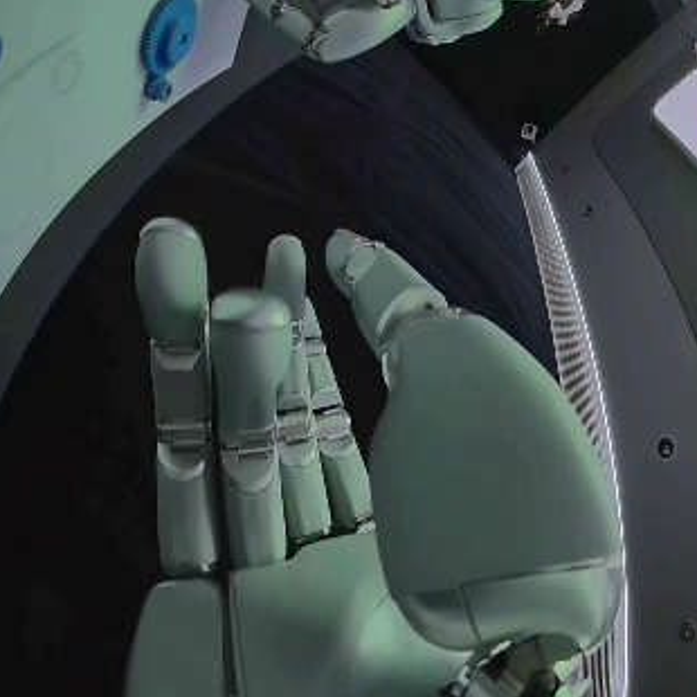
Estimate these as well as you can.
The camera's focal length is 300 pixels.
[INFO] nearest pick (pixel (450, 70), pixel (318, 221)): Pixel (318, 221).
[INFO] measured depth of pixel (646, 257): 1.2 metres.
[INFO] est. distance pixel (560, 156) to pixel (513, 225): 0.9 metres.
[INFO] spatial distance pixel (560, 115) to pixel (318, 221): 2.8 metres.
